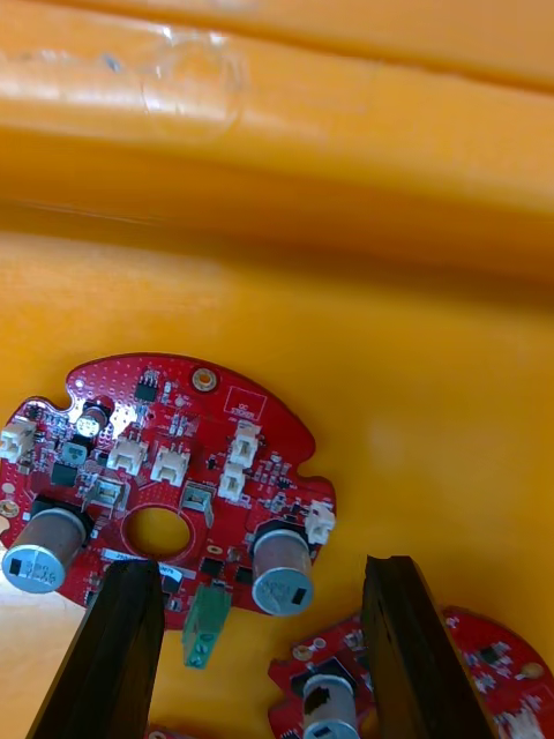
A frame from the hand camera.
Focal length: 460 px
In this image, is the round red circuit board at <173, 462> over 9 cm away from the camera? Yes
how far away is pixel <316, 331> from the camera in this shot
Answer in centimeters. 12.7
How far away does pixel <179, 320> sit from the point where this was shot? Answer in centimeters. 12.4
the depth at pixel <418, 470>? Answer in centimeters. 13.7
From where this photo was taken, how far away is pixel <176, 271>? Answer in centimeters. 12.2
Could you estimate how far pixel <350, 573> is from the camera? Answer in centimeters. 14.3
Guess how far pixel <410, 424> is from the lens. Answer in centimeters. 13.4
